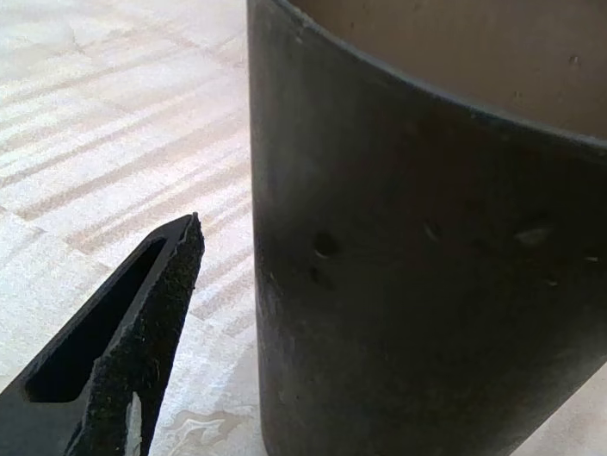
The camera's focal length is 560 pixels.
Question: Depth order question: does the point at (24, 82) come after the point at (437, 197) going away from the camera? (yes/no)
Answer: Yes

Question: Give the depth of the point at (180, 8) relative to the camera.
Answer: ~34.3 cm

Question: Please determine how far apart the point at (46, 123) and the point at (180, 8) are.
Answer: ~13.8 cm

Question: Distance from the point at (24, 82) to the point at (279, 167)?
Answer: ~22.5 cm

